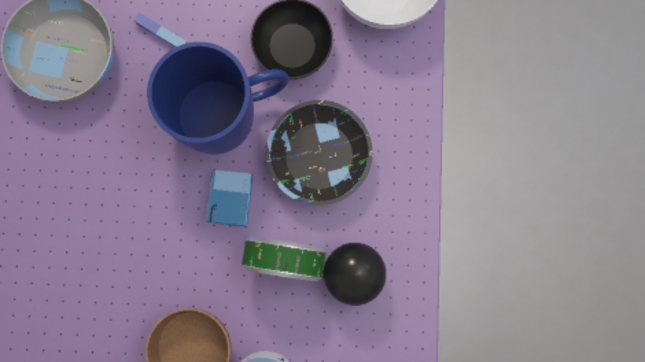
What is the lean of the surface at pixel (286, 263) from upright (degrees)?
83 deg
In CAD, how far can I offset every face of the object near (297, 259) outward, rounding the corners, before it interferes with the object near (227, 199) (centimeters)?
2 cm
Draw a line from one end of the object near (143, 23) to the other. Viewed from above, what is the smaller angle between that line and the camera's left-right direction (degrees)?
32 deg
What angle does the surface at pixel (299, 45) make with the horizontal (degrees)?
0 deg
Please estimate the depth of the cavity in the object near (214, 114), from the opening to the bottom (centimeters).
11 cm
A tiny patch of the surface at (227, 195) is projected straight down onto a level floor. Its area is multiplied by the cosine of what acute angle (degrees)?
0 deg
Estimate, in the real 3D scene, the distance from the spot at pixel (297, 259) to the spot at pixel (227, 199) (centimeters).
12 cm
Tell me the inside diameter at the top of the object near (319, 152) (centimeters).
11 cm
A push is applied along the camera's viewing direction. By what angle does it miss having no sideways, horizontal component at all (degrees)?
7 deg
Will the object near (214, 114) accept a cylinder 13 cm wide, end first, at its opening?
No
